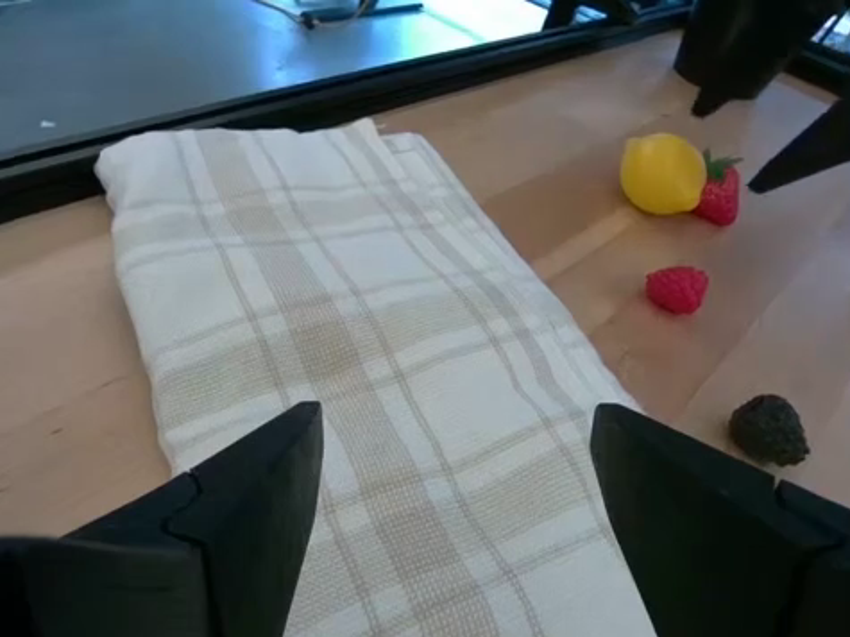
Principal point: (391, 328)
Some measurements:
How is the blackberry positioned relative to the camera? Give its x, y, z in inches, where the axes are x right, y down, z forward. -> [5.9, 1.6, 9.0]
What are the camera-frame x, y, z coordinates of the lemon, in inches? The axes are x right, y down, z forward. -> [6.1, -3.7, 12.9]
